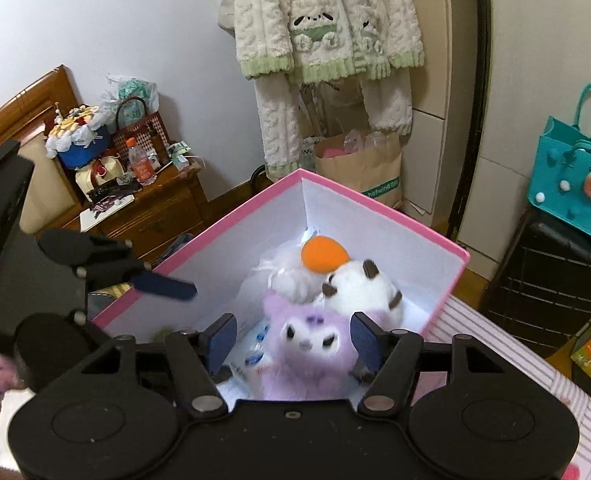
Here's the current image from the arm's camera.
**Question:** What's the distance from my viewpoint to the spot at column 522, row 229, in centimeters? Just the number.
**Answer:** 56.9

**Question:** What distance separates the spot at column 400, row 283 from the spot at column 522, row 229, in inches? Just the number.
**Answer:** 21.4

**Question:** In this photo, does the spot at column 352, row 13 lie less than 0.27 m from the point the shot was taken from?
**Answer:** no

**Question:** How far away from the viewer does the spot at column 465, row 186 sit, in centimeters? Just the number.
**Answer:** 81.0

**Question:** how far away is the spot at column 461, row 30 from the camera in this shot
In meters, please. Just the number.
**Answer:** 0.643

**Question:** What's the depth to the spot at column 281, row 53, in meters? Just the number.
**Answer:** 0.571

